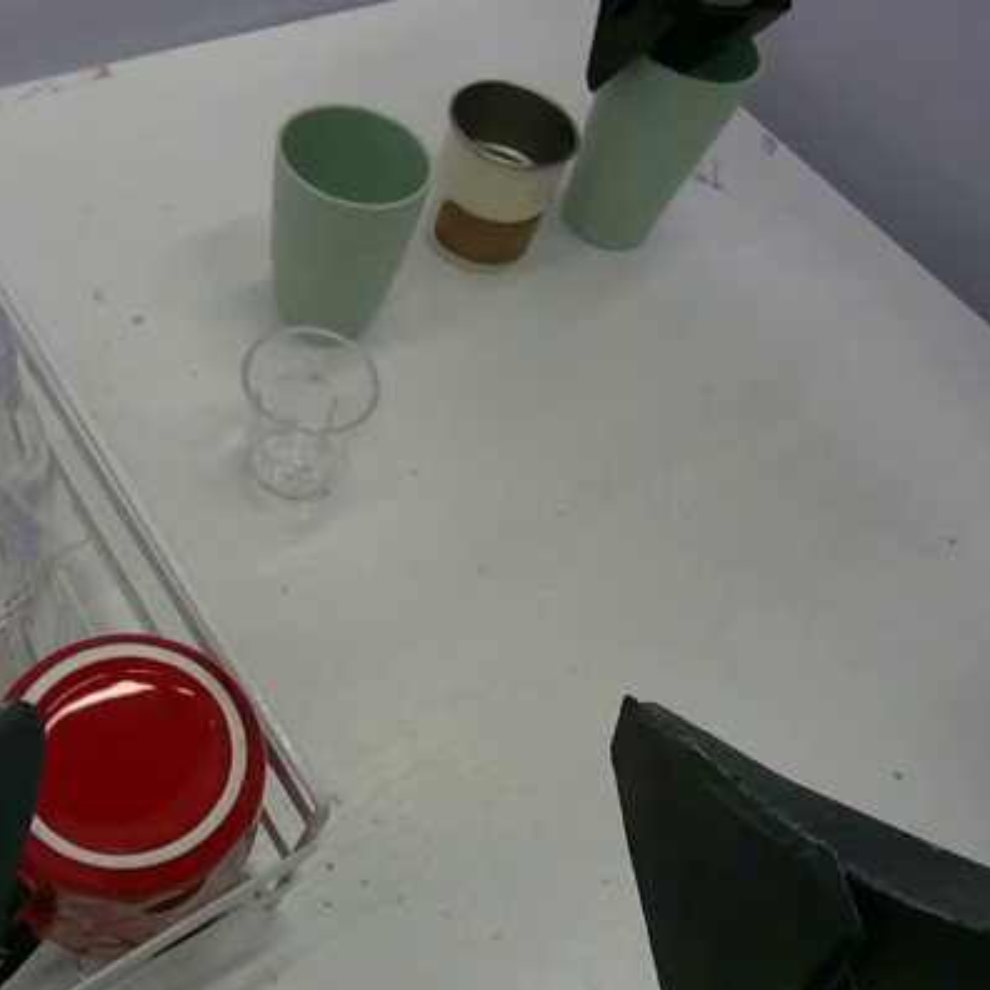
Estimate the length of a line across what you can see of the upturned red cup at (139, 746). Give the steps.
Real size ≈ 9.3 cm
Edge pixels: (133, 632), (151, 937)
Apparent size = √((151 − 133)² + (937 − 632)²) = 306 px
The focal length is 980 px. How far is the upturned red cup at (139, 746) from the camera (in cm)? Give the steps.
Distance from the camera = focal length × real size / apparent size = 980 × 9.3 / 306 = 29.8 cm
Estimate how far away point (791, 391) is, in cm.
60.6
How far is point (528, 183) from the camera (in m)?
0.545
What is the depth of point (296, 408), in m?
0.489
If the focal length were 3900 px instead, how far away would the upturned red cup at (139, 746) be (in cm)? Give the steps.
Distance from the camera = focal length × real size / apparent size = 3900 × 9.3 / 306 = 118.5 cm
